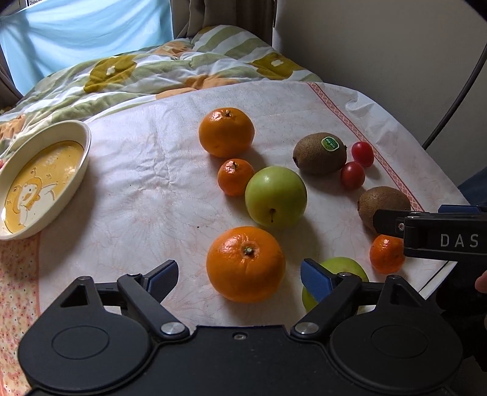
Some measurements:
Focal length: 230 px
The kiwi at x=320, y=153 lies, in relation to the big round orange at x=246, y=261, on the right side of it in the image.
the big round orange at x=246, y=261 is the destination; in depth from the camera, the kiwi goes closer
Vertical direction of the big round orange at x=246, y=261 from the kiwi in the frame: down
